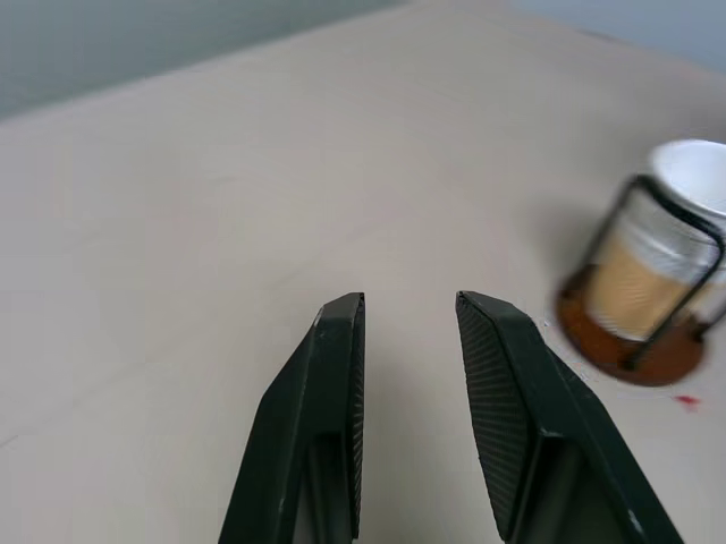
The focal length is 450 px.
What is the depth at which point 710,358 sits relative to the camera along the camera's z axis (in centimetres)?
29.8

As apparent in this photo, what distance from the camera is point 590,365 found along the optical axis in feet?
0.961

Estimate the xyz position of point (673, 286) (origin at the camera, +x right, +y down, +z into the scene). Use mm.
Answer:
(178, 7, 253)

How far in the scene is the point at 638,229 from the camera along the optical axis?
0.840 feet

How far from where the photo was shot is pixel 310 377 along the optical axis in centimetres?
6.7

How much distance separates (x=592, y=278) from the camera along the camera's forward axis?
30.8 centimetres

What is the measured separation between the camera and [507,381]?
0.068 metres

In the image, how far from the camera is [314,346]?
7.2 cm

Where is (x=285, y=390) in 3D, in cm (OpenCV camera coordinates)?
(-1.2, 1.8, 6.7)

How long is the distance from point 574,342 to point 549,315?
0.083 ft

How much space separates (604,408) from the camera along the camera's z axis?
0.064 metres

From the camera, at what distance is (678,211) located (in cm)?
23.4

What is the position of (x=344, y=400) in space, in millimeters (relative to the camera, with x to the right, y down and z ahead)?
(-3, 18, 64)
